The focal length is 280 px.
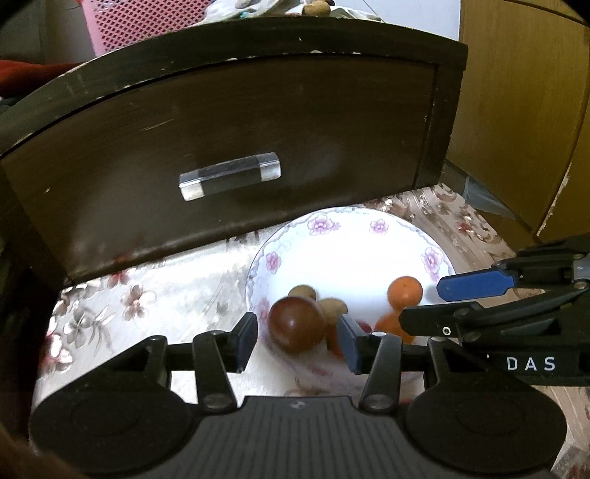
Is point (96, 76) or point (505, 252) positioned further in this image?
point (505, 252)

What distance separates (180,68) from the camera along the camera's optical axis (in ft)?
0.51

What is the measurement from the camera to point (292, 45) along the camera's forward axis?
0.17m

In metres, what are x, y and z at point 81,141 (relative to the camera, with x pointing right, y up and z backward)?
(-0.180, 0.095, -0.161)

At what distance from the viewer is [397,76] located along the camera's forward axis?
212 millimetres

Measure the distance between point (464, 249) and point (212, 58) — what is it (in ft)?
1.02

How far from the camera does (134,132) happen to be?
17.8 cm

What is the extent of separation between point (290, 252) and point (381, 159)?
0.478 feet

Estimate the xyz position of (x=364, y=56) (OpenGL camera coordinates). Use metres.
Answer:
(0.059, 0.176, -0.191)

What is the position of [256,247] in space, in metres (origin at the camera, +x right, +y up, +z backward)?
(-0.041, 0.009, -0.279)

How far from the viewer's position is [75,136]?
0.15m

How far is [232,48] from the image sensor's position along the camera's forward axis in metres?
0.16

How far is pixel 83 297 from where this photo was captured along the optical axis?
238 mm

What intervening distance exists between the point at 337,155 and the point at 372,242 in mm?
94

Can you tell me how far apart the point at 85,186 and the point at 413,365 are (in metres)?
0.28

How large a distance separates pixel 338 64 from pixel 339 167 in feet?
0.36

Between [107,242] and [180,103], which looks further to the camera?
[107,242]

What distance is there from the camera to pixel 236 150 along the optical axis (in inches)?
8.89

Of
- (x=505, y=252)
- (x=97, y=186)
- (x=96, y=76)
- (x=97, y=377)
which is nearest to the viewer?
(x=97, y=377)

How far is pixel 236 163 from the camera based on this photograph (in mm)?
227

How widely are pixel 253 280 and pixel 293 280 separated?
1.57 inches

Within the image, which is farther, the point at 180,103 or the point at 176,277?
the point at 176,277

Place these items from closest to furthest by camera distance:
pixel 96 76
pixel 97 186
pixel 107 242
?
pixel 96 76, pixel 97 186, pixel 107 242
